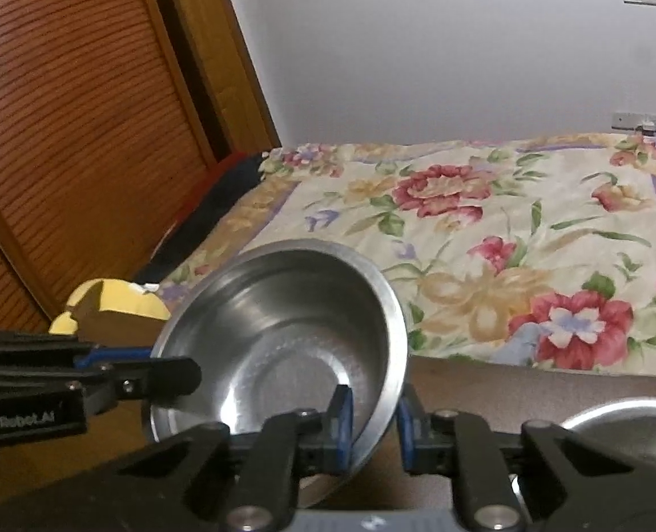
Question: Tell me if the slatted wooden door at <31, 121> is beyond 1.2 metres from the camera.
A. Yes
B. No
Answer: B.

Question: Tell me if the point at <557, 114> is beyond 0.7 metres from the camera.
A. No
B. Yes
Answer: B.

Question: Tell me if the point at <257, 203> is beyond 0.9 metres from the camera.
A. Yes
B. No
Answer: A.

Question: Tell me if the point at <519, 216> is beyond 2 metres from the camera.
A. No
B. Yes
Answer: A.

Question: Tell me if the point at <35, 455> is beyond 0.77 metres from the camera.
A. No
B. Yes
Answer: A.

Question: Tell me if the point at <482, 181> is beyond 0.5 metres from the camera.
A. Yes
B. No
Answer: A.

